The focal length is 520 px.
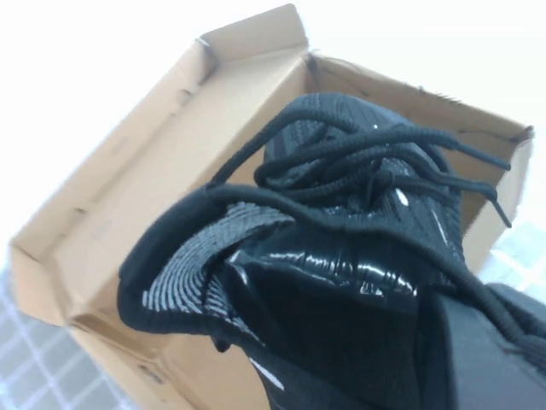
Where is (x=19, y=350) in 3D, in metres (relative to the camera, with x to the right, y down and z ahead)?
(-0.277, 0.148, 0.577)

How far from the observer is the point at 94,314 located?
42.3 cm

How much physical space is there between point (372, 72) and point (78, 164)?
330mm

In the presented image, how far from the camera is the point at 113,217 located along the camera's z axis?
0.504 meters

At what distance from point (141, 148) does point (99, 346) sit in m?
0.270

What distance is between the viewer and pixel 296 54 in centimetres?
47.3

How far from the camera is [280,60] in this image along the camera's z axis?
1.613 feet

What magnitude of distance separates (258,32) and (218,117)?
0.098m

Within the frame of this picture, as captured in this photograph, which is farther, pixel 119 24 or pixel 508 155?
pixel 119 24

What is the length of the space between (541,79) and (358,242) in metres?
0.505

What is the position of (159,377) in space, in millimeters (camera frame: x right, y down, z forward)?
(-96, 140, 454)

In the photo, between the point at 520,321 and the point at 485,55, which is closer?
the point at 520,321

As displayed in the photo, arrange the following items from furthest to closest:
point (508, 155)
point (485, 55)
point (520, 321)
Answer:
point (485, 55), point (508, 155), point (520, 321)

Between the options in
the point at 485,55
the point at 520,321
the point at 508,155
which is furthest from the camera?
the point at 485,55

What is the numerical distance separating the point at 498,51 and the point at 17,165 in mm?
526

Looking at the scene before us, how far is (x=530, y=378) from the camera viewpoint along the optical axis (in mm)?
71

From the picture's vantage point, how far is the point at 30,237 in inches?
22.09

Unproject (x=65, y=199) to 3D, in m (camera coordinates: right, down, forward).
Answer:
(-0.223, -0.019, 0.569)

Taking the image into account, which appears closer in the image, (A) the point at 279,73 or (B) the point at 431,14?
(A) the point at 279,73

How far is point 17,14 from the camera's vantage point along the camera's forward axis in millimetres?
463

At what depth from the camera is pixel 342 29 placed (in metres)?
0.650

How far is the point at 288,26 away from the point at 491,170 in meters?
0.221

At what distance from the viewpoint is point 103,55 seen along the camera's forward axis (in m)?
0.546
